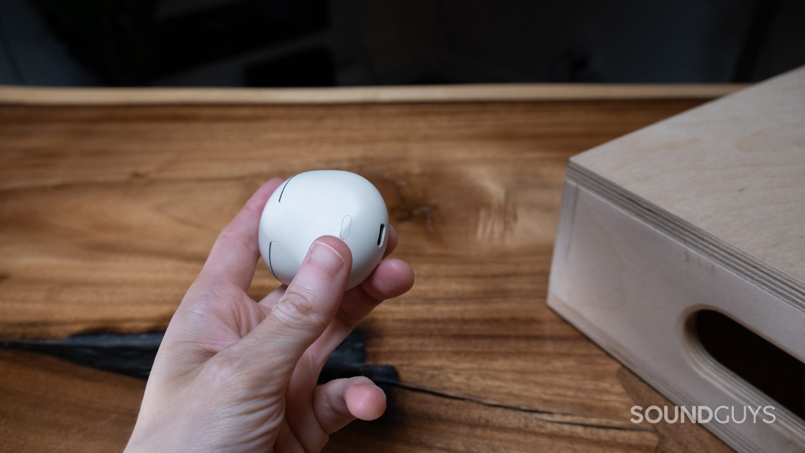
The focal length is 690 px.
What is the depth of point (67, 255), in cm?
44.1
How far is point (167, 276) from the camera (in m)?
0.417
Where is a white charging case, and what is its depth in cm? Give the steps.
Location: (322, 218)
Endpoints: (259, 229), (388, 213)
Size in pixels = √((388 − 259)² + (229 − 213)²) = 130 px
Actual size ≈ 5.8 cm
Distance = focal length × actual size ÷ size in pixels = 690 × 5.8 ÷ 130 = 30.8 cm
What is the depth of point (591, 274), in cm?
36.4
